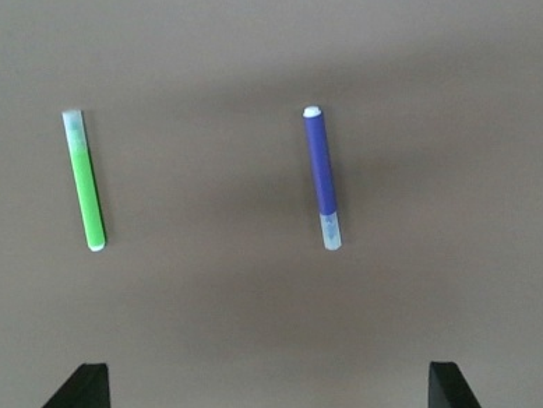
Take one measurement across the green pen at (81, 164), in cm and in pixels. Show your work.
Real size ≈ 13.3 cm
Edges: (71, 111), (98, 251)
Size in pixels = √((98 - 71)² + (251 - 111)²) = 143 px
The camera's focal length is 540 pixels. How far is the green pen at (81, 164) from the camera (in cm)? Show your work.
Depth = focal length · real size / size in pixels = 540 · 13.3 / 143 = 50.2 cm
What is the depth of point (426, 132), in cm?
45.9
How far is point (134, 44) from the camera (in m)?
0.44
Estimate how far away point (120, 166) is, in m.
0.48
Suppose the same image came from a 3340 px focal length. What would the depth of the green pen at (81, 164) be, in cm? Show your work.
Depth = focal length · real size / size in pixels = 3340 · 13.3 / 143 = 310.6 cm
